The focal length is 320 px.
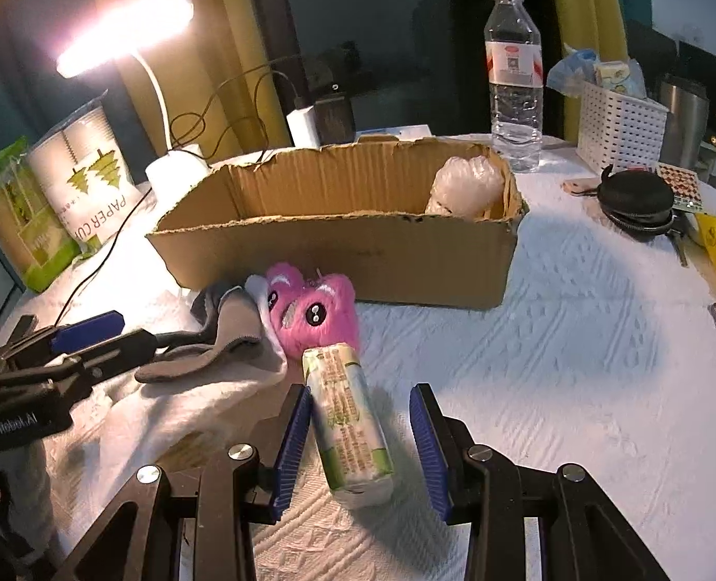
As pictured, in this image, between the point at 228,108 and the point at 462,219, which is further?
the point at 228,108

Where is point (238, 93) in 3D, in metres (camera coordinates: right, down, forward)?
(-0.238, -0.399, 0.521)

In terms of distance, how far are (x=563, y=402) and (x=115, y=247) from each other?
54.0 centimetres

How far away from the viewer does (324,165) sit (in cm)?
27.2

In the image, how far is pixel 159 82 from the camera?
16.11 inches

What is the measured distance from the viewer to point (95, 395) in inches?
7.49

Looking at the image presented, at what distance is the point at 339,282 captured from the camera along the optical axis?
16.5 cm

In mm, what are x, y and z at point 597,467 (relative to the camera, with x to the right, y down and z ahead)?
(120, 86, 107)

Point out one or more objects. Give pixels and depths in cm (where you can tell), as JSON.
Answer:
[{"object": "open cardboard box", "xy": [343, 260], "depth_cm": 18.0}, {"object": "black round case", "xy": [634, 203]}, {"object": "water bottle", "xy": [515, 73]}, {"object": "green-printed tissue pack", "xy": [349, 420], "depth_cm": 11.0}, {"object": "white basket", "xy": [619, 120]}, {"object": "paper-cup pack", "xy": [89, 187]}]

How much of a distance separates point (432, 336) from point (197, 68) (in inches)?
24.12

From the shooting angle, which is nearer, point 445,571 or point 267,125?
point 445,571

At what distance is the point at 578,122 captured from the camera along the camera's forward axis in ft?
1.163

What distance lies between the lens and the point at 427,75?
693mm

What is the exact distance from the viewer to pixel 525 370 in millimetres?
157

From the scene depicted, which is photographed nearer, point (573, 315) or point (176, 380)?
point (176, 380)

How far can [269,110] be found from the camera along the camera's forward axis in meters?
0.549

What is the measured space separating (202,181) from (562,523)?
1.113ft

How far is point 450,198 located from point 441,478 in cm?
17.0
